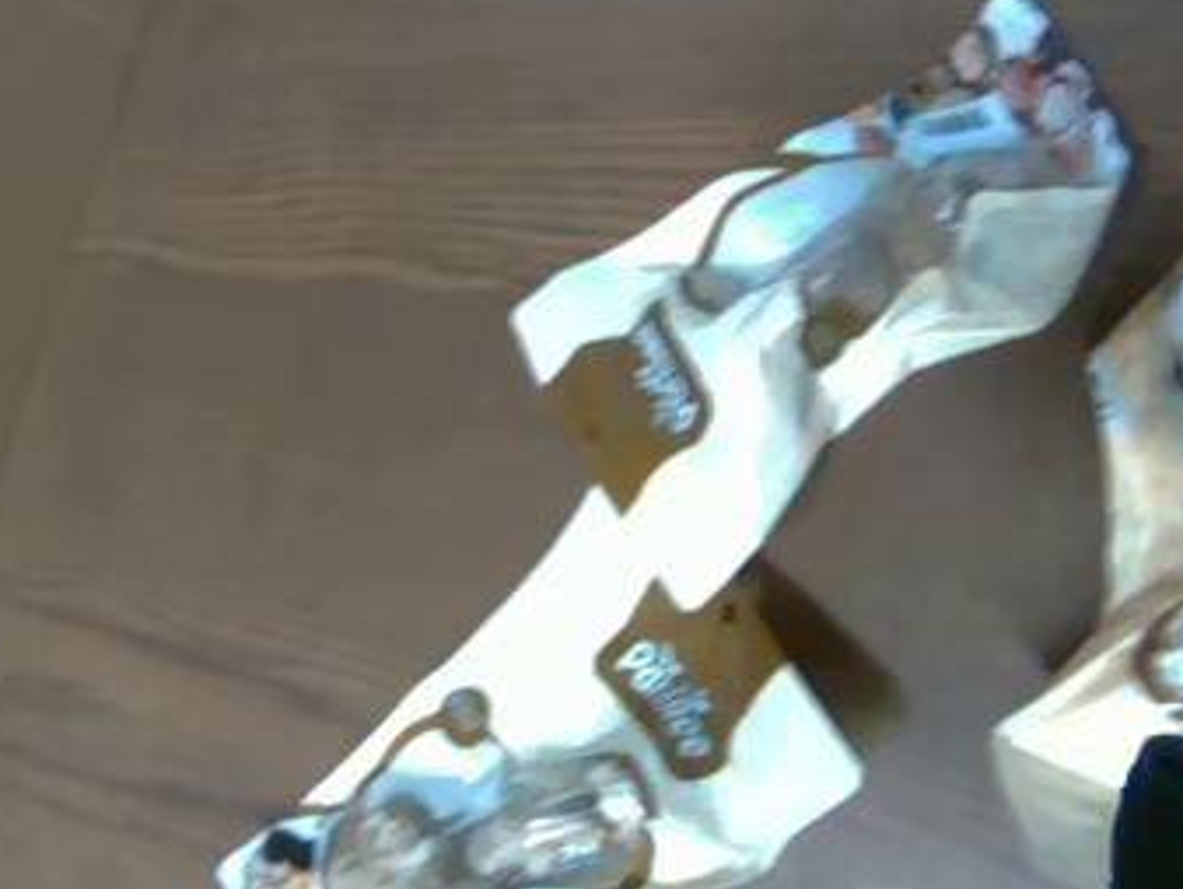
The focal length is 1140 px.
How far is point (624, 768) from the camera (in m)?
0.38
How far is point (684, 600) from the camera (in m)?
0.41
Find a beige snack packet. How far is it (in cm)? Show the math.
Location: (883, 253)
Endpoints: (594, 461), (1115, 127)
Span in pixels = √((1115 - 594)² + (461 - 127)²) = 619 px
Actual span ≈ 20.5 cm
Distance = focal length · actual span / span in pixels = 1140 · 20.5 / 619 = 37.8 cm
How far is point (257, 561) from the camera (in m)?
0.52
